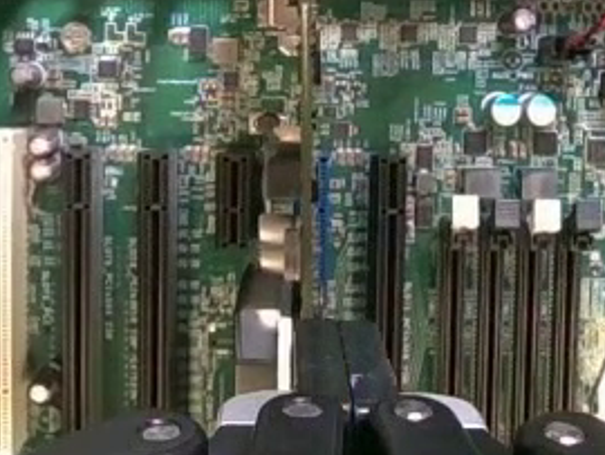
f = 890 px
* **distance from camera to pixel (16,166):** 22.5 cm
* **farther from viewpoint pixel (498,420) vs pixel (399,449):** Pixel (498,420)
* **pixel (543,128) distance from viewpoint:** 23.6 cm
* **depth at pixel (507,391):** 24.5 cm
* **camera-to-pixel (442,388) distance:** 24.4 cm
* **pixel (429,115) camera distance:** 23.5 cm
